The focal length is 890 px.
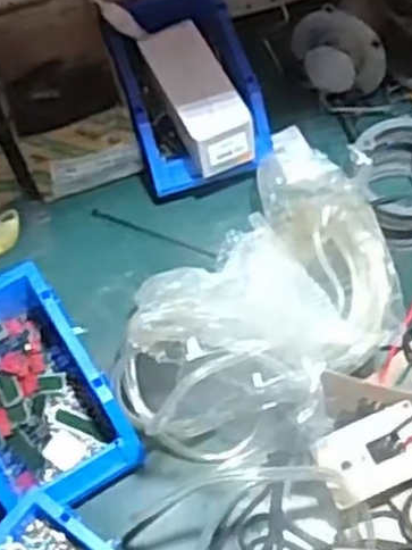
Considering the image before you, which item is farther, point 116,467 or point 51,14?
point 51,14

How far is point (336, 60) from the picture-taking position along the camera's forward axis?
32.46 inches

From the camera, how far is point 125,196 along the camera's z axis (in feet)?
2.82

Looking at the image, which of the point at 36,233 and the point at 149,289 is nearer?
the point at 149,289

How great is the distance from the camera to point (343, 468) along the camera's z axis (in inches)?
26.79

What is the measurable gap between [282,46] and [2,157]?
29.0 centimetres

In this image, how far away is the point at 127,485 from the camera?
0.74 meters

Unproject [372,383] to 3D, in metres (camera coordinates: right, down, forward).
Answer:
(0.136, 0.088, 0.715)

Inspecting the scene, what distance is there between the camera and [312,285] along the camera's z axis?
2.340 ft

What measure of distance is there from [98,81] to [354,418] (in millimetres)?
415

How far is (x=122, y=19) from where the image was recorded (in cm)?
83.1

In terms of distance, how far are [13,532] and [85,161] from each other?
330 mm

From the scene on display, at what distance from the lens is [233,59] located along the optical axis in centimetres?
81.5

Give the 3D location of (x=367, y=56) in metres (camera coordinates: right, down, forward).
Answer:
(0.151, -0.204, 0.841)

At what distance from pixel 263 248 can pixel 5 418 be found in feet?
0.84

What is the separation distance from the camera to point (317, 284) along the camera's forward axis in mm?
713

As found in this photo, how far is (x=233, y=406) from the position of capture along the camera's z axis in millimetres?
757

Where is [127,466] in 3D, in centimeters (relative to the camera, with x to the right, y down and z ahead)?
(-6.2, 15.3, 71.3)

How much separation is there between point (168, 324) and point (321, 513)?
211mm

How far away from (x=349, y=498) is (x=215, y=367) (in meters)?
0.15
